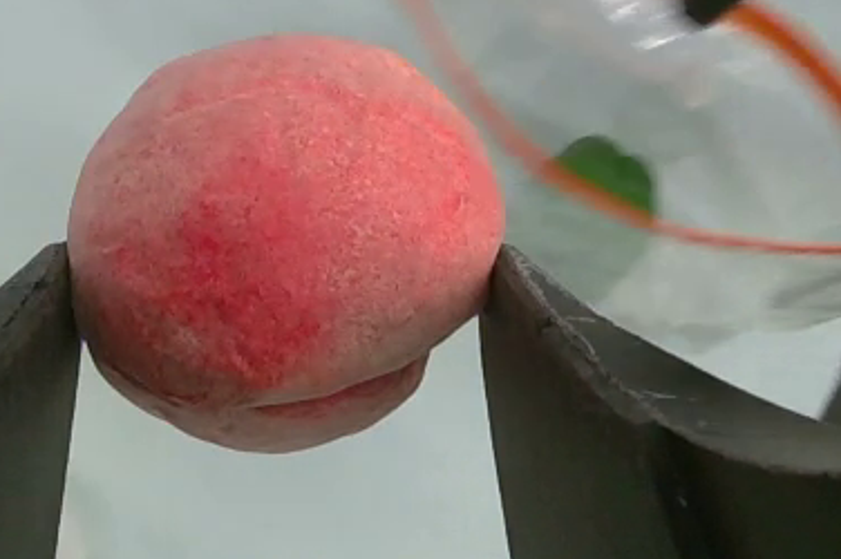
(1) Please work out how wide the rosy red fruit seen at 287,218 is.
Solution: 58 mm
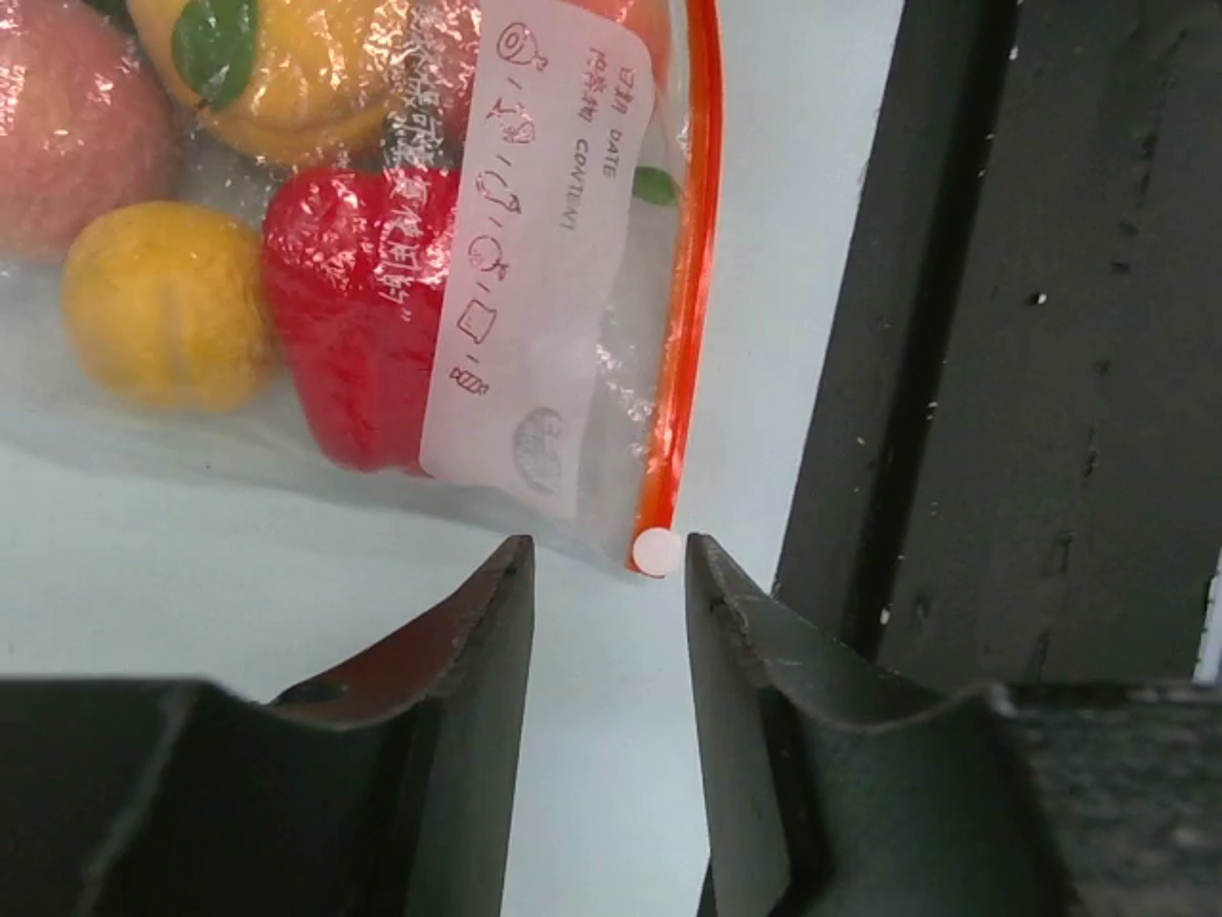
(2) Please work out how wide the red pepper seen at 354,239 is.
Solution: 46 mm
